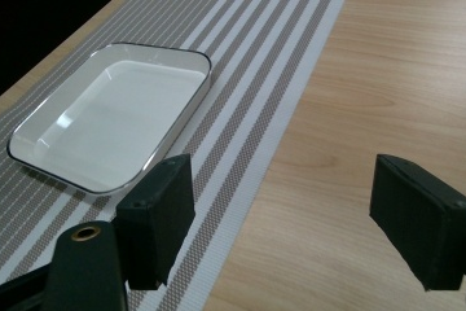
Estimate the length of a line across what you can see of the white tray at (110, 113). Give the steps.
Actual size ≈ 15.9 cm
Opposite edges: (53, 176), (185, 50)
Size in pixels = √((185 − 53)² + (176 − 50)²) = 182 px
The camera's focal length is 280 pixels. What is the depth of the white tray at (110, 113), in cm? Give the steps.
Distance from the camera = focal length × actual size ÷ size in pixels = 280 × 15.9 ÷ 182 = 24.5 cm
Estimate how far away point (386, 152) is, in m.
0.188
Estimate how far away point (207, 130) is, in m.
0.229
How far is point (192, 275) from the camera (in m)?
0.168
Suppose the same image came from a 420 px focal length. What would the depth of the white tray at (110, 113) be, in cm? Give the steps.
Distance from the camera = focal length × actual size ÷ size in pixels = 420 × 15.9 ÷ 182 = 36.7 cm
